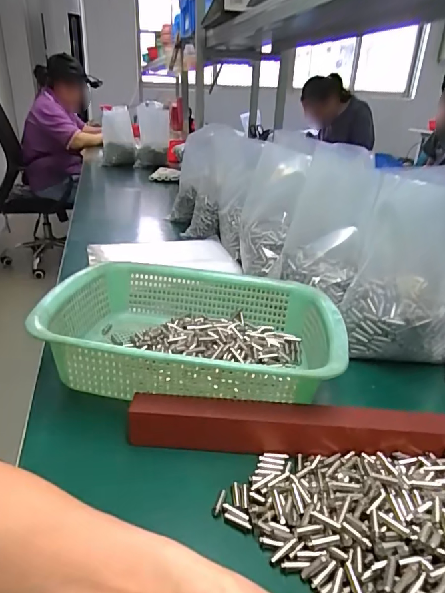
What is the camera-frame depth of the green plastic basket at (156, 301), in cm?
46.2
